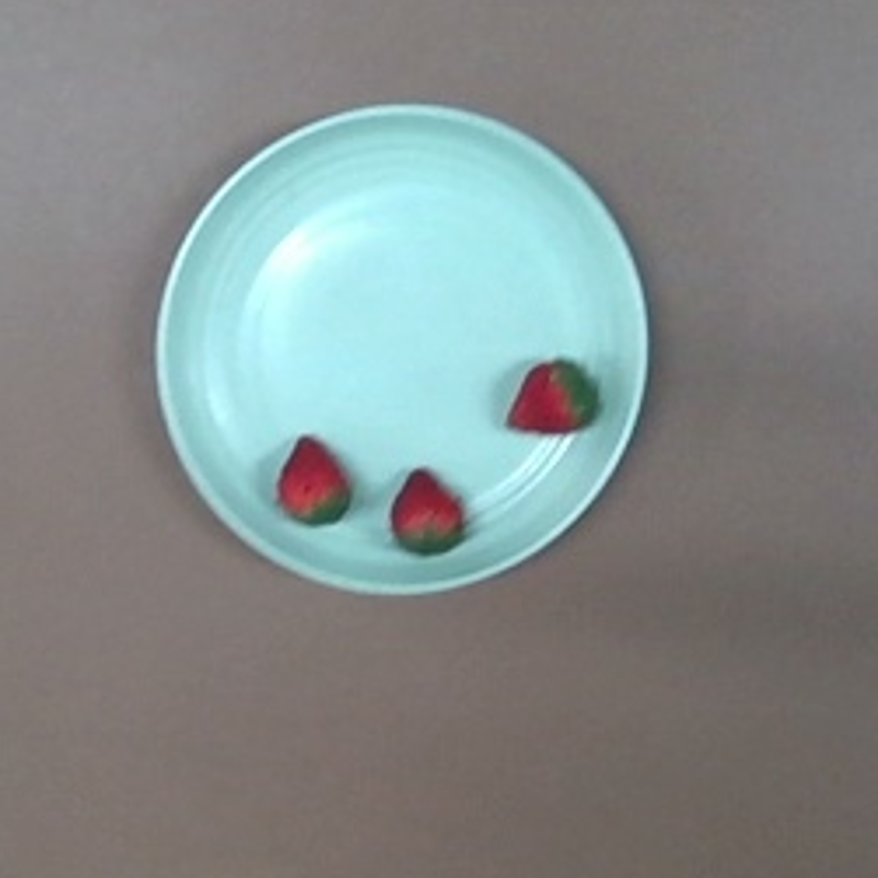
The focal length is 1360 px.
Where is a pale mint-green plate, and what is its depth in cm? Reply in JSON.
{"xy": [376, 281], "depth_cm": 56.6}
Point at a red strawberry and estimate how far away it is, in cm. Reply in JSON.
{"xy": [313, 484], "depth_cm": 56.7}
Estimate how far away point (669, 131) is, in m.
0.55
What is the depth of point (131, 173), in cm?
56.9
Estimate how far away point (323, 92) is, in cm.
55.7
